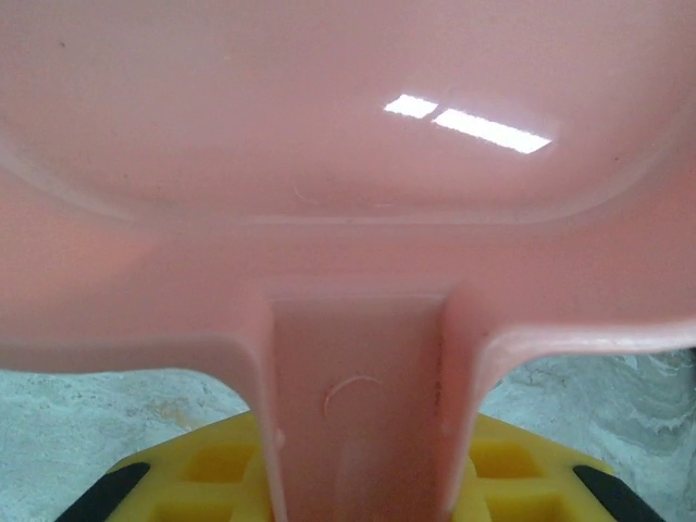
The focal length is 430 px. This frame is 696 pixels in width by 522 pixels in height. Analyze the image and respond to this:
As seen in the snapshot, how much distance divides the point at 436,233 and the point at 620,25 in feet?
0.148

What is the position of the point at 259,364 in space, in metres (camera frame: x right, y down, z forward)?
(-0.011, 0.012, 0.049)

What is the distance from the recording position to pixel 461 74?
0.071 meters

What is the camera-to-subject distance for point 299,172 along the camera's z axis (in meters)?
0.074

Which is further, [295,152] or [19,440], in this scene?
[19,440]

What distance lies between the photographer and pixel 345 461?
0.200 feet

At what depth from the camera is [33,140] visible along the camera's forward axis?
7.0cm

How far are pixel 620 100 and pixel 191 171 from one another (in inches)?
2.92

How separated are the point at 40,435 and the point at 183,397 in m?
0.089

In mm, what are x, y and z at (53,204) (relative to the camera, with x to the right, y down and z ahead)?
(-49, -9, 69)

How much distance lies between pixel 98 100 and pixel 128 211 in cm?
1.8

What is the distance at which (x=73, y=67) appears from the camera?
6.8cm

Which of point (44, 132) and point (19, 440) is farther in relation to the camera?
point (19, 440)

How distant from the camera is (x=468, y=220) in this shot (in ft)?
0.243

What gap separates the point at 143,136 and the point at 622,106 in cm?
8.2

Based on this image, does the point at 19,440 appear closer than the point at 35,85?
No

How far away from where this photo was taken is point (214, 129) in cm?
7.2

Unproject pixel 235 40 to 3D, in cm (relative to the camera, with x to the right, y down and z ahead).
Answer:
(-1.9, -3.5, 6.7)

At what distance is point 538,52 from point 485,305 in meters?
0.046

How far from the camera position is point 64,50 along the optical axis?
6.7cm

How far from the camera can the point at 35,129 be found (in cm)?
7.0
